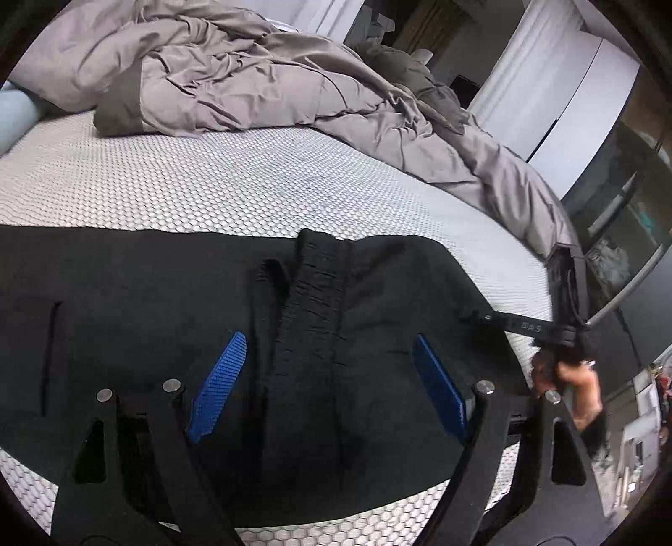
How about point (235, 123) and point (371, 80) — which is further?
point (371, 80)

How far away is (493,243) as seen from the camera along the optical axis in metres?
0.593

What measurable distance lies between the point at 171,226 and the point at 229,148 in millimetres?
214

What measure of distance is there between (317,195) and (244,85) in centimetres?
31.5

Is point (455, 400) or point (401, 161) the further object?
point (401, 161)

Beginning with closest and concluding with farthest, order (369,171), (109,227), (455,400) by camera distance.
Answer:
1. (455,400)
2. (109,227)
3. (369,171)

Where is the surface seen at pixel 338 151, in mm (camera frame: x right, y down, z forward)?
(18, -252, 540)

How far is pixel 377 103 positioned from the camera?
0.613 m

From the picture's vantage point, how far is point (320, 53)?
0.545 meters

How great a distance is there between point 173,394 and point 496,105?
2.588 metres

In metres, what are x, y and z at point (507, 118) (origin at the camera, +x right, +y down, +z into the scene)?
(1.611, -1.322, 1.641)

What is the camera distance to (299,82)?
493mm

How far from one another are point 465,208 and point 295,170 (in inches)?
20.73

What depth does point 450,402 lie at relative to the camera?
71 millimetres

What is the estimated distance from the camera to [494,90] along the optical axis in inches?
59.37

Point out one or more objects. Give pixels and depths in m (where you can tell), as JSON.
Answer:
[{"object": "white honeycomb mattress", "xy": [210, 185], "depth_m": 0.314}, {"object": "crumpled grey duvet", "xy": [273, 84], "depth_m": 0.462}, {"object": "light blue roll", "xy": [17, 114]}]

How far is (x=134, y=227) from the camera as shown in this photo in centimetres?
22.1

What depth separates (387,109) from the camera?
63.3 cm
